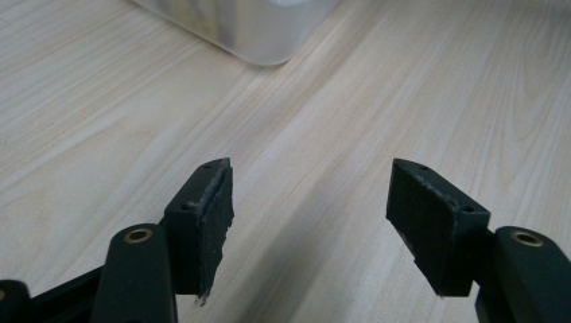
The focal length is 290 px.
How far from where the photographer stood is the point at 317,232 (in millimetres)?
138

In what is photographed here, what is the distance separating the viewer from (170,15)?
0.581ft

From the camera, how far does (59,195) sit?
0.13 meters

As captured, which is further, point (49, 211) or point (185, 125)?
point (185, 125)

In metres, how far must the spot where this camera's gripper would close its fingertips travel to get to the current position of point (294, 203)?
0.03

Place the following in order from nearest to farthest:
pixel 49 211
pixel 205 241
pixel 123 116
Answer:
pixel 205 241 < pixel 49 211 < pixel 123 116

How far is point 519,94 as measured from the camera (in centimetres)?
20.1

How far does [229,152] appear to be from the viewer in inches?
5.95

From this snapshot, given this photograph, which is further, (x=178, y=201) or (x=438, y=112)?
(x=438, y=112)

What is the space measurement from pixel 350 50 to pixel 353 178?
0.10m

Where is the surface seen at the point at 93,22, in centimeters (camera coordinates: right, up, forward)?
(-11.9, 8.6, 17.9)

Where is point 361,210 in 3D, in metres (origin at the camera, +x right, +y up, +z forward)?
(0.038, -0.024, 0.146)

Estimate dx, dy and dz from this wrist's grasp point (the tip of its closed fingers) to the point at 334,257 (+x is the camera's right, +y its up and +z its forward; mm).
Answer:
(13, -37, 20)

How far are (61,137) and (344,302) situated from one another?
0.15 m

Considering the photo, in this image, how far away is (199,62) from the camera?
0.18m

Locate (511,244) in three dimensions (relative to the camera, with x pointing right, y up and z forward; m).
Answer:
(0.048, -0.018, 0.062)

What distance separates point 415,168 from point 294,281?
72 millimetres

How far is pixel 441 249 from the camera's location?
0.07m

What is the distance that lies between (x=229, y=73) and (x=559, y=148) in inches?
8.31

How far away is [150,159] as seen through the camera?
0.14m

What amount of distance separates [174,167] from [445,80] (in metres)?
0.18

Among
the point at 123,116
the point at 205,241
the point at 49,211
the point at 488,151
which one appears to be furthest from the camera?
the point at 488,151

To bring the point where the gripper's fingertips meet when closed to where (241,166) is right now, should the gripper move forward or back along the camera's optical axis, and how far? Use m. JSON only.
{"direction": "forward", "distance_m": 0.035}

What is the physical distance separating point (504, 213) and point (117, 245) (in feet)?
0.59

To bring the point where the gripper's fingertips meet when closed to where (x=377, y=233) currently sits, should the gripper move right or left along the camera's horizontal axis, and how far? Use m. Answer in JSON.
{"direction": "right", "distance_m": 0.035}

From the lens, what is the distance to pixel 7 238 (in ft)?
0.39

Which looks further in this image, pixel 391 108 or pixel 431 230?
pixel 391 108
